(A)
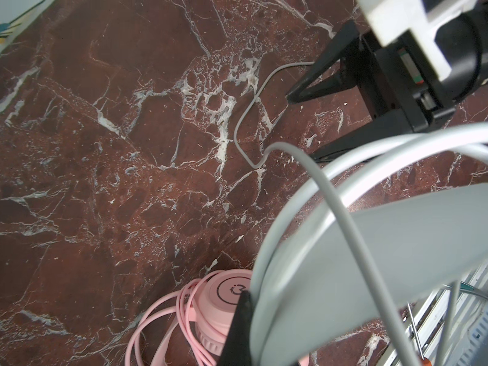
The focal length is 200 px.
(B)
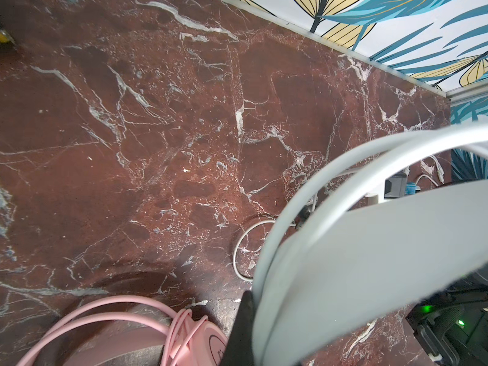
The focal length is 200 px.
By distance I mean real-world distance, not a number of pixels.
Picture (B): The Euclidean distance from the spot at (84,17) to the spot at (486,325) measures 58.1 cm.
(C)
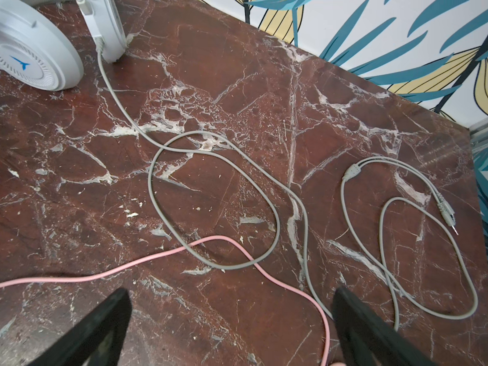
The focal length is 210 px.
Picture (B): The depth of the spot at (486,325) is 22.9 cm.
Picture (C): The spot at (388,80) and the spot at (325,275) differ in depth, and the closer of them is the spot at (325,275).
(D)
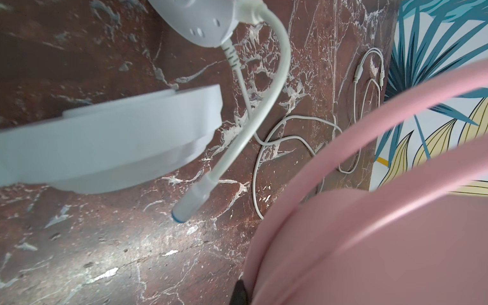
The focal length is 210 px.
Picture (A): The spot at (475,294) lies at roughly 32.8 cm from the camera.
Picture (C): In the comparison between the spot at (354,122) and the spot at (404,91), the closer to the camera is the spot at (354,122).
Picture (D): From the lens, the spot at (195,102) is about 9.1 cm away.
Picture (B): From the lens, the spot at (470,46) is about 39.8 cm away.
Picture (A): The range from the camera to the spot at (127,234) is 30.6 cm.
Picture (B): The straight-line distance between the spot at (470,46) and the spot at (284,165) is 48.3 cm.
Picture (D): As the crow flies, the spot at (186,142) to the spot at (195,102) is 1.6 cm.
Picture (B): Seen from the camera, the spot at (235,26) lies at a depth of 30.9 cm.
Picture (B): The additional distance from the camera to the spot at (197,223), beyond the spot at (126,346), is 7.8 cm.
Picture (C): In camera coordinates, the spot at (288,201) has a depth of 29.3 cm.
